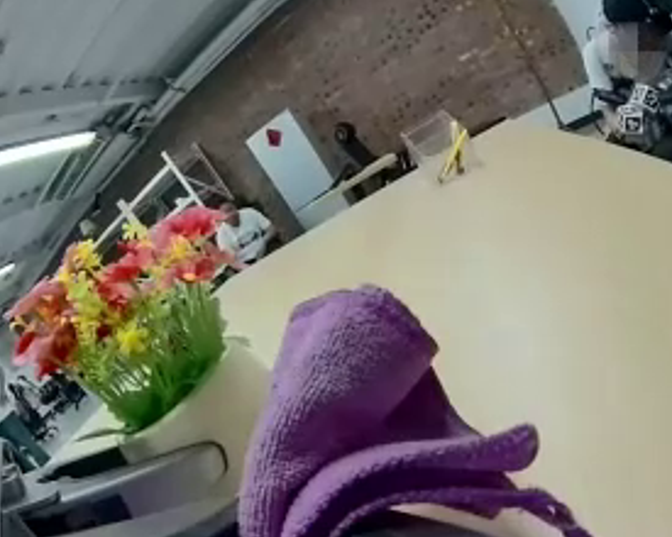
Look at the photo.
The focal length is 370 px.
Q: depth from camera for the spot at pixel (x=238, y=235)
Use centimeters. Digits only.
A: 341.3
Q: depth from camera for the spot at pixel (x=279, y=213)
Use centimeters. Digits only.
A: 438.5
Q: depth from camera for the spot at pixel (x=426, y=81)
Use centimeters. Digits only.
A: 350.3
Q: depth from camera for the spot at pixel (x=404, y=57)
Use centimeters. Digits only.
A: 346.2
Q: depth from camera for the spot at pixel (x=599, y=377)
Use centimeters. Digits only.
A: 15.3
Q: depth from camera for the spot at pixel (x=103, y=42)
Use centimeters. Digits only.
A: 269.7
